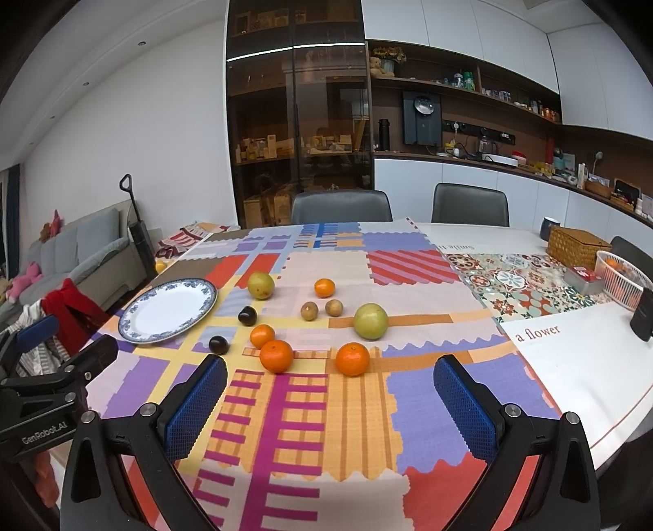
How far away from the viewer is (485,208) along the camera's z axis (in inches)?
35.72

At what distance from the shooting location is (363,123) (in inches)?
47.47

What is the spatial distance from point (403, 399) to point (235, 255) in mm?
550

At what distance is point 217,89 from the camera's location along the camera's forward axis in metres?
1.29

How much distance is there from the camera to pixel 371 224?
82.3 cm

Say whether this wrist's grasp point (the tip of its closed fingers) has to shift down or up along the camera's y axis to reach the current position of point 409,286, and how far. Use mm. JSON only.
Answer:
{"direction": "up", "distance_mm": 28}

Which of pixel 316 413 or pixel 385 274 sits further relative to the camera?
pixel 385 274

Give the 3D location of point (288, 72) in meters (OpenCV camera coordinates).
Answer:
(-0.241, -1.194, 1.055)

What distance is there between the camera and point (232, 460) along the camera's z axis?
0.18 metres

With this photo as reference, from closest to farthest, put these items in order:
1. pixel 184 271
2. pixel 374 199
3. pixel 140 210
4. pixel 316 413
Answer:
pixel 316 413 → pixel 184 271 → pixel 374 199 → pixel 140 210

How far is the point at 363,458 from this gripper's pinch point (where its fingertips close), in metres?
0.14

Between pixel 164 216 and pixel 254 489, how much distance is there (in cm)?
218.8

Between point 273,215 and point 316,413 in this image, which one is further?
point 273,215

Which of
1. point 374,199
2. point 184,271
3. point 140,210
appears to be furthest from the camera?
point 140,210

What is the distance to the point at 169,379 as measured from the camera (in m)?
0.27

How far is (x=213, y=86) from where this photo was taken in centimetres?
128.2

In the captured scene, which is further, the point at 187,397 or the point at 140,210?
the point at 140,210

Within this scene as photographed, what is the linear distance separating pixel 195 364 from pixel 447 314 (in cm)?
38.4

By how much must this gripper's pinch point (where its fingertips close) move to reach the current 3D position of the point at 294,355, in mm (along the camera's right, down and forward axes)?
(-47, 60, 185)

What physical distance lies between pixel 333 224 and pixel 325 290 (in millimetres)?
456

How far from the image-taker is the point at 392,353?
1.018ft

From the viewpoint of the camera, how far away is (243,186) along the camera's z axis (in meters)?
1.43

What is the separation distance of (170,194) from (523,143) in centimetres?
290.3

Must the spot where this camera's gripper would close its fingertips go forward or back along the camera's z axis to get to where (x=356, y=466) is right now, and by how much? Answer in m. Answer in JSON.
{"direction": "forward", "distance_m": 0.051}

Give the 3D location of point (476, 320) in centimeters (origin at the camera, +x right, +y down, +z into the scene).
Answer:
(23.3, 6.1, 35.0)

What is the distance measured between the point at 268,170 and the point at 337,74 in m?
0.72

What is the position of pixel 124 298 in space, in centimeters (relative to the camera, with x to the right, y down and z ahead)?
(-189.3, 15.7, 174.0)
